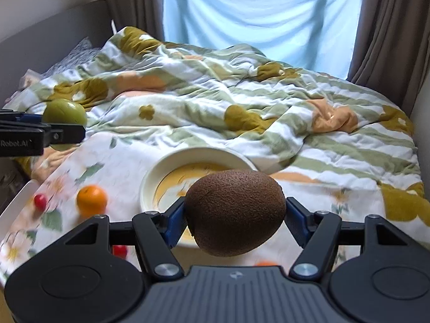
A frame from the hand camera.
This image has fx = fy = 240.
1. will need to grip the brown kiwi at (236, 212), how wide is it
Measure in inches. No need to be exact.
approx. 2 inches
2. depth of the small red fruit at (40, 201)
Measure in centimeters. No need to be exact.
approx. 33 centimeters
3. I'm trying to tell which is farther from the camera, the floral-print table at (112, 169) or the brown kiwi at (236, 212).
the floral-print table
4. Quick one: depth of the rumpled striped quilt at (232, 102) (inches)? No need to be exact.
approx. 34 inches
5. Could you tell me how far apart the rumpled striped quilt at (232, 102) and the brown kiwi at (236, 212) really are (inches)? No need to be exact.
approx. 30 inches
